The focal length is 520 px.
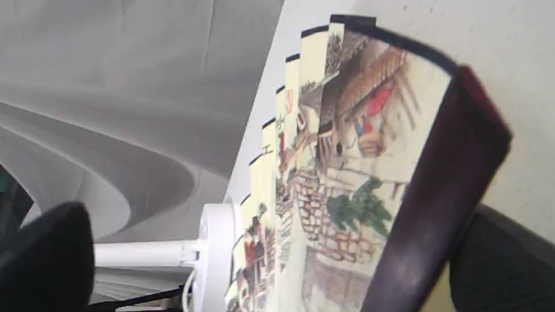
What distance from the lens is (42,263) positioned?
0.315ft

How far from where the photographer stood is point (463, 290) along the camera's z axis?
0.374ft

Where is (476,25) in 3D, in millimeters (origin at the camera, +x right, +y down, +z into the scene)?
(58, -38, 149)

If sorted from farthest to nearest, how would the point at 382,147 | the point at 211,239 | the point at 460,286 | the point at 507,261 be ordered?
the point at 211,239
the point at 382,147
the point at 460,286
the point at 507,261

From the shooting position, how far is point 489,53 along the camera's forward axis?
14.3 cm

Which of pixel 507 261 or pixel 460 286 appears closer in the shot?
pixel 507 261

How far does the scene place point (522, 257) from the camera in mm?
92

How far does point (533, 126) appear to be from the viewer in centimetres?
12.6

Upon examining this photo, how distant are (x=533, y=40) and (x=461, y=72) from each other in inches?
0.92

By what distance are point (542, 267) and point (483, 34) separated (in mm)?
81

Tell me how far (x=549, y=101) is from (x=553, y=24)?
0.018 m

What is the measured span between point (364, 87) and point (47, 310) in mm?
130

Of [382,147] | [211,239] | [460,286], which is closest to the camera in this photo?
[460,286]

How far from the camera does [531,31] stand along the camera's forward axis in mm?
128

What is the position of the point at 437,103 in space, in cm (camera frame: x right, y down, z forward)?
(4.5, -1.5, 14.7)

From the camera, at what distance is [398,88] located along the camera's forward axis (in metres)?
0.168

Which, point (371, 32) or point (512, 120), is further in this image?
point (371, 32)

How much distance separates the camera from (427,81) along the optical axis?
153 mm

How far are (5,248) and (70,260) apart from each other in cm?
1.6

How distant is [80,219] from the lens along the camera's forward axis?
112mm

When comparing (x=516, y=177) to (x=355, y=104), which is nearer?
(x=516, y=177)

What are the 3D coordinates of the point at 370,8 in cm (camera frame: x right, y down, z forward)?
(4.1, -6.4, 22.2)

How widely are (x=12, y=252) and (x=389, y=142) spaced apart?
118 millimetres
